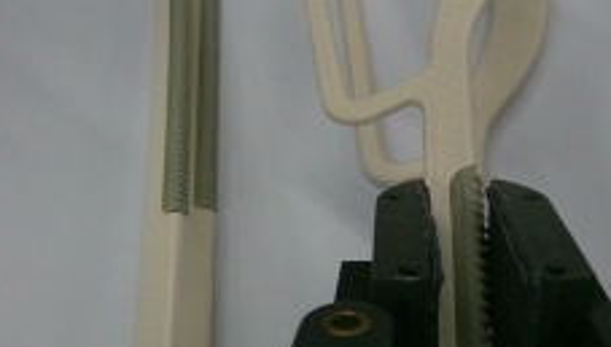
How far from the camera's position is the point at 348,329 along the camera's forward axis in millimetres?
70

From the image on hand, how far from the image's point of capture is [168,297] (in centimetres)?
16.3

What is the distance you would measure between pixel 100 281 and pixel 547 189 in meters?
0.13

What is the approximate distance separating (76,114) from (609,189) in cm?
17.4

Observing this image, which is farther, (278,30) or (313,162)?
(278,30)

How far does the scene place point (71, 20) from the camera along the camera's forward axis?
0.24 m

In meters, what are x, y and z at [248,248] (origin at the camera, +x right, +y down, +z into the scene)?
(-0.015, 0.022, 0.171)

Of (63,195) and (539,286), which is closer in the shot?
(539,286)

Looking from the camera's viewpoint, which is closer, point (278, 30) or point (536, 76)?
point (536, 76)

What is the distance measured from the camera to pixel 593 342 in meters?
0.06

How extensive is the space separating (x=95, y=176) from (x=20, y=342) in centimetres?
5.3

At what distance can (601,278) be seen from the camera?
0.14 m

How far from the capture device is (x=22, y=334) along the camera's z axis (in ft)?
0.58

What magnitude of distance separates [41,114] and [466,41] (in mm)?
163

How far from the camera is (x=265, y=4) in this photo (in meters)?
0.22

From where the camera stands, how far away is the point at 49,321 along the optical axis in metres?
0.18

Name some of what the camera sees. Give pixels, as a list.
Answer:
- top cream hanger [466,100]

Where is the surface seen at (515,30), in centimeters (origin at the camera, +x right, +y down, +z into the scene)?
(6.7, -4.6, 18.1)
